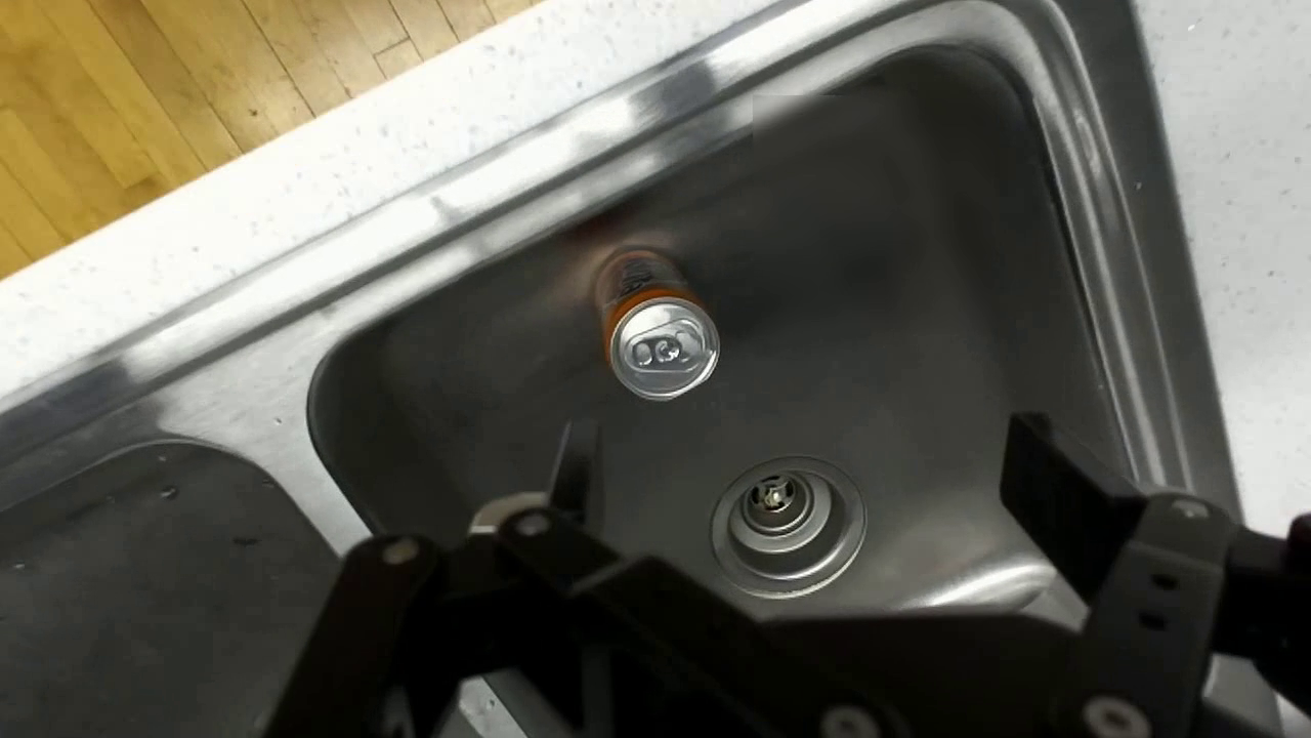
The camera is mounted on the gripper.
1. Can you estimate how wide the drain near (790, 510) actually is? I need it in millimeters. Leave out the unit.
113
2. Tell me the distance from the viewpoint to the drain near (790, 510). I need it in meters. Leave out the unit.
0.566
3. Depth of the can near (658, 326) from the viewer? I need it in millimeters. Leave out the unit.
361
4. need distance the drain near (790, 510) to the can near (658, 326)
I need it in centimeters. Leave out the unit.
26.2
